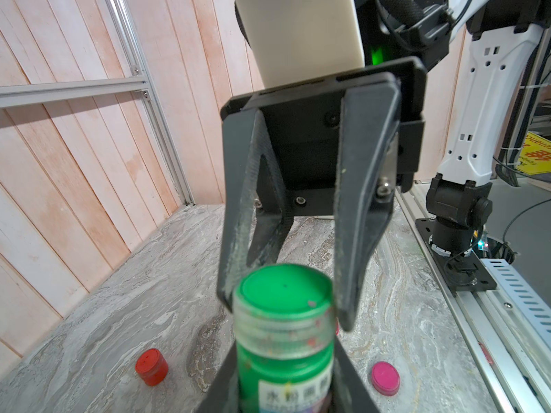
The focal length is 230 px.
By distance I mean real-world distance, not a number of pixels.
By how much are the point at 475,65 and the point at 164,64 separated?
2.318ft

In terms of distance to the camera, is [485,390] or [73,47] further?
[73,47]

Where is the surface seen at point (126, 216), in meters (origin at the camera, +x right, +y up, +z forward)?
(-0.393, -0.026, 0.633)

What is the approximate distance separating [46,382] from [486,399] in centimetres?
60.8

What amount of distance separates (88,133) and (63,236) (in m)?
0.224

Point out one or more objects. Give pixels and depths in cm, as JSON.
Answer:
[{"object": "lid", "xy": [284, 297], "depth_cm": 6.5}]

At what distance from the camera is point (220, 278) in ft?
0.262

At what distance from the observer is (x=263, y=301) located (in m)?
0.064

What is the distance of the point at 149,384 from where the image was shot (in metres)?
0.322

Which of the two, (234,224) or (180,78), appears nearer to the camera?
(234,224)

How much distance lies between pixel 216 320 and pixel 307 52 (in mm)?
410

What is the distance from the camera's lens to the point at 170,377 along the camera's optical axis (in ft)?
1.108

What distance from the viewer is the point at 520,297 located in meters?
0.337

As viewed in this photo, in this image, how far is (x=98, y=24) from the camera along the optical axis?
0.586 m

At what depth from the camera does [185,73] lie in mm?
665

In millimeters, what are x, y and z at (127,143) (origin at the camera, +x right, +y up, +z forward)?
(-397, 158, 644)

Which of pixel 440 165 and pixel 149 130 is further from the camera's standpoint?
pixel 149 130

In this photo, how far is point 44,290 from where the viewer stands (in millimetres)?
458
